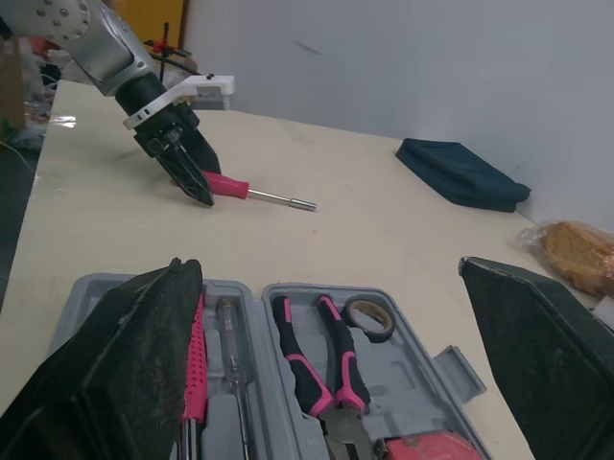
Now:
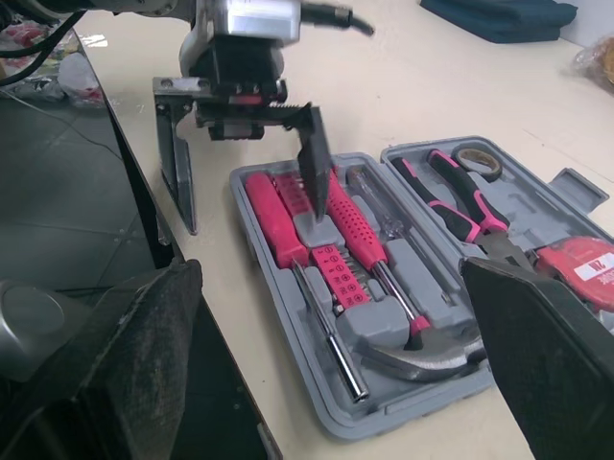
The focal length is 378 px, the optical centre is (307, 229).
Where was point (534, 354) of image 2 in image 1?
on the gripper
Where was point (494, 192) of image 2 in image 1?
[374, 356]
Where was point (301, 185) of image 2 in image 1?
hidden
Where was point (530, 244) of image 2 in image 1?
[385, 431]
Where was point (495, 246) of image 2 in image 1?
[340, 426]
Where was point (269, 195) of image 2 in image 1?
hidden
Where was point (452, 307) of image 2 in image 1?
out of view
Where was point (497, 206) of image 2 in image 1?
[365, 375]
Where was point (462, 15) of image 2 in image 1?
[427, 173]
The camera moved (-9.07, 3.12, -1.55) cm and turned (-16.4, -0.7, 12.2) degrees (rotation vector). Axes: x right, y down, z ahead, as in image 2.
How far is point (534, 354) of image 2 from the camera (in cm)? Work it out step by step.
Same point in image 1: it moves with the camera, so can't triangulate
Estimated depth ≈ 6.8 cm
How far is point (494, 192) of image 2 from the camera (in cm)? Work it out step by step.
Same point in image 1: (374, 356)
Lens distortion: small
With the camera's turn undone = (374, 356) rotated by (16.4, 0.7, -12.2) degrees = (389, 228)
Shift in x = 389 - 494 = -105 px
Pixels from centre = 389 - 307 = 82 px
Depth = (focal length * move right - pixels from centre * move ahead) / shift = (378 * (-9.07) - 82 * (-1.55)) / (-105) = (-3428.46 - (-127.1)) / (-105) = -3301.36 / (-105) = 31.4 cm
